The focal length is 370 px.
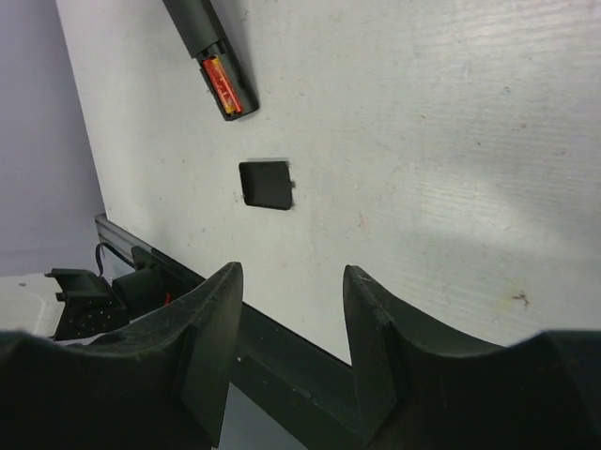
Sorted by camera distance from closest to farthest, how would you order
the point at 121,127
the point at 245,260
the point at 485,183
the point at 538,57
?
the point at 538,57, the point at 485,183, the point at 245,260, the point at 121,127

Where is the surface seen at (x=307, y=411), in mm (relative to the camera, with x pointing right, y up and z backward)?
(9, -183, -358)

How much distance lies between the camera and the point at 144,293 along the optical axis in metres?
0.497

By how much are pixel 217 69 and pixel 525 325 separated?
0.261 m

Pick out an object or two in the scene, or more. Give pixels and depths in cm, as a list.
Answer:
- remote [202, 28]: 27.3 cm

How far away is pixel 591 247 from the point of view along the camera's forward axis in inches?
6.21

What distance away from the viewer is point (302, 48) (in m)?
0.242

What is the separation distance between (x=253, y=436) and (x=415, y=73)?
0.465 meters

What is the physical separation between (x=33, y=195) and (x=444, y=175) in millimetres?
714

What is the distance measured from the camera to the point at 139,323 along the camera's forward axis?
0.274ft

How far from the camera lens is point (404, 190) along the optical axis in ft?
0.712

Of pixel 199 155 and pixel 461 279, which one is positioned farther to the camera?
pixel 199 155

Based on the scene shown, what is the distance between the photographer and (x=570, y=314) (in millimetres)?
170

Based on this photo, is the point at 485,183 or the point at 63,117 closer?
the point at 485,183

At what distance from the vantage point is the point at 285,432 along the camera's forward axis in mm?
406

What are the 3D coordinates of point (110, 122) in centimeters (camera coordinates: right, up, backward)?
(-27.6, 14.9, -53.7)

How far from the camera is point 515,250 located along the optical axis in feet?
0.591

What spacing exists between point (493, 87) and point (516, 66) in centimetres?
1.2
